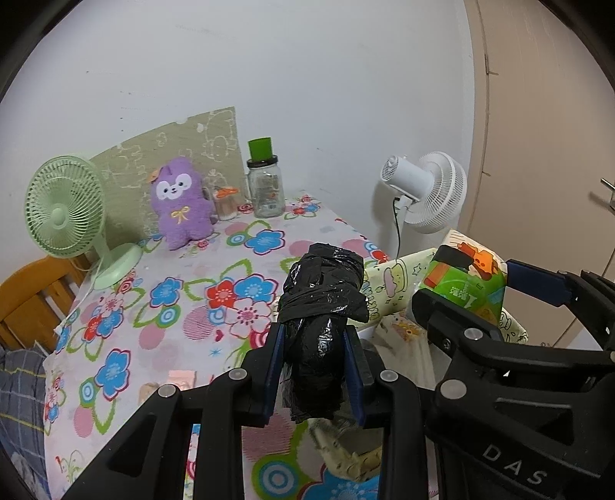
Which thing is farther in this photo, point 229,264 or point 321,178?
point 321,178

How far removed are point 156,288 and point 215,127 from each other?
419 mm

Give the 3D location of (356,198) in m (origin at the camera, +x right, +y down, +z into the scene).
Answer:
(0.166, -0.250, 0.803)

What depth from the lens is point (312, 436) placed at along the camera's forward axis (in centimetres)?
12.0

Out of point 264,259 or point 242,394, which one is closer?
point 242,394

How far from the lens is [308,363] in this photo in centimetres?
10.7

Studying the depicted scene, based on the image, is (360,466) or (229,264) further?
(229,264)

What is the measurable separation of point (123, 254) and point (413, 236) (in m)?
1.140

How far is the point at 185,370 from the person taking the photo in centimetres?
25.3

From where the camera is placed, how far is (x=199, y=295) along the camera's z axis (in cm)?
36.0

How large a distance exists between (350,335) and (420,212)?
0.694 m

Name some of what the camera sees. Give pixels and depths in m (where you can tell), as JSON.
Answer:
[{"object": "flowered tablecloth", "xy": [168, 307], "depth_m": 0.342}, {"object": "purple plush toy", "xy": [180, 204], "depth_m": 0.458}, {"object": "green desk fan", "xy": [64, 212]}, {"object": "green lid", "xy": [261, 149], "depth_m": 0.463}]

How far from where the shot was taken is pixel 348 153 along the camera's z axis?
2.271 feet

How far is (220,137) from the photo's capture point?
51.5cm

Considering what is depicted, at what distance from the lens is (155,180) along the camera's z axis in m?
0.451

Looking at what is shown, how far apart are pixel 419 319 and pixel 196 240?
0.519 metres

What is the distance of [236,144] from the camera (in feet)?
1.791

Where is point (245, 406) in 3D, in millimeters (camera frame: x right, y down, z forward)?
(-21, 44, 65)
